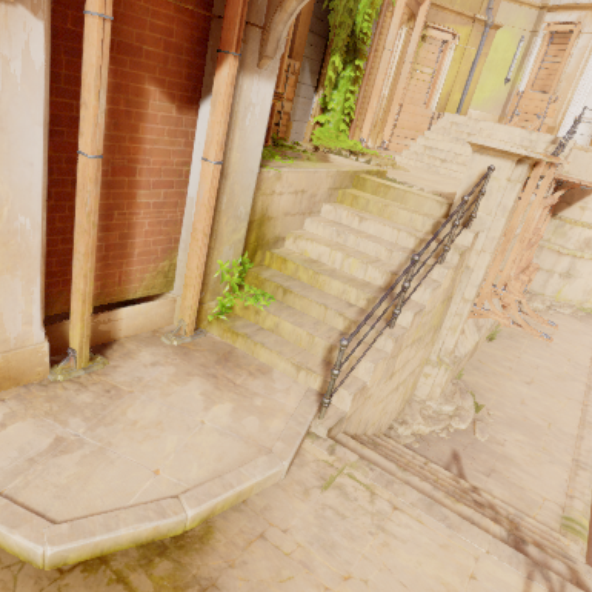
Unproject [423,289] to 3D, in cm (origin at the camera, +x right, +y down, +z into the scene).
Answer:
(171, -7, 679)

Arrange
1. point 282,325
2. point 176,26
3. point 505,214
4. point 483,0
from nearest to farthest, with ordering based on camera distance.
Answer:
point 176,26, point 282,325, point 505,214, point 483,0

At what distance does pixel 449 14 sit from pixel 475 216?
481 inches

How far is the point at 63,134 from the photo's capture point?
4.47m

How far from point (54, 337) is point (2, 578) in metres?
2.55

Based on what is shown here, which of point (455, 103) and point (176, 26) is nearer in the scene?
point (176, 26)

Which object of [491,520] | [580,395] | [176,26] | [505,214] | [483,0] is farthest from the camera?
[483,0]

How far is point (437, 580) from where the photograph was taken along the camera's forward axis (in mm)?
3961

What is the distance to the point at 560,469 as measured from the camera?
8324 mm

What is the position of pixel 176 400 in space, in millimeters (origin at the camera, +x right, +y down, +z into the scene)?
(-1254, 1092, 5003)

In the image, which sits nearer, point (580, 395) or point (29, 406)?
point (29, 406)

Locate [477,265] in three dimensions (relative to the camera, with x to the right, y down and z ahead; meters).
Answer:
(2.92, -0.48, 8.18)

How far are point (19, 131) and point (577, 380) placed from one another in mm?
12433

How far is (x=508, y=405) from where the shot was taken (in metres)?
9.99

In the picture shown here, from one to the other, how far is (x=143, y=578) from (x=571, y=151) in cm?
1729

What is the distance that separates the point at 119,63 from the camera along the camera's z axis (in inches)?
182

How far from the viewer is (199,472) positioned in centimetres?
416

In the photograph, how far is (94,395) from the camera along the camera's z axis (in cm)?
475

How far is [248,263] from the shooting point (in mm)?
7073

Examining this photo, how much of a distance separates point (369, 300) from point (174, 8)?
406 centimetres

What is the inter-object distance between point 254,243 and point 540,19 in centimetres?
1960

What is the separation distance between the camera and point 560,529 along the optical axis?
22.8ft

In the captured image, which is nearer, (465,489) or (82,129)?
(82,129)
